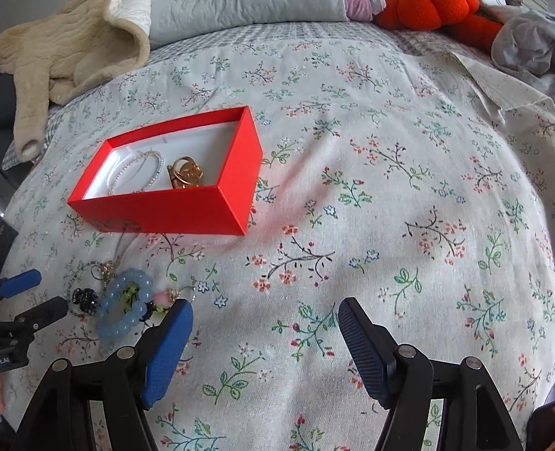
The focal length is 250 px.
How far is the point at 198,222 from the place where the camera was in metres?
0.181

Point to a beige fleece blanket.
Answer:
[61,45]

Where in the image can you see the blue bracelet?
[125, 309]

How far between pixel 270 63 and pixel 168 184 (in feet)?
0.977

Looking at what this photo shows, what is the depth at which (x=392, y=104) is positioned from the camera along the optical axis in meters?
0.286

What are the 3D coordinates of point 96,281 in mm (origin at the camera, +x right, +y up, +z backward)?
(-176, -53, -193)

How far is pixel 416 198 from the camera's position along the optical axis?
0.616 feet

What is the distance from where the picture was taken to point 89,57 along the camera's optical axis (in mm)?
545

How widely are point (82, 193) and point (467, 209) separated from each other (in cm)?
36.3

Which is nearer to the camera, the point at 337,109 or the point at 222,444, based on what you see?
the point at 222,444

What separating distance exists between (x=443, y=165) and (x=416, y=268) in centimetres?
12.2

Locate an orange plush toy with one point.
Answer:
[432,4]

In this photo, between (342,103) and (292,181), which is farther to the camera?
(342,103)

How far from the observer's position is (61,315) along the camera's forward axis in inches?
5.41

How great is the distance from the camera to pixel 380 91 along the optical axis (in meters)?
0.306

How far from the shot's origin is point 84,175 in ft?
0.657

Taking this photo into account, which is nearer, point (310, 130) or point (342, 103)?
point (310, 130)

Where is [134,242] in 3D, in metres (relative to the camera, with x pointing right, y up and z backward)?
(-0.131, -0.014, -0.204)

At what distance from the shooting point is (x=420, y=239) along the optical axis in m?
0.165

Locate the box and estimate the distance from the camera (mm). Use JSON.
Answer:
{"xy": [168, 211], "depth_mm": 172}

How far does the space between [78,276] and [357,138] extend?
324mm
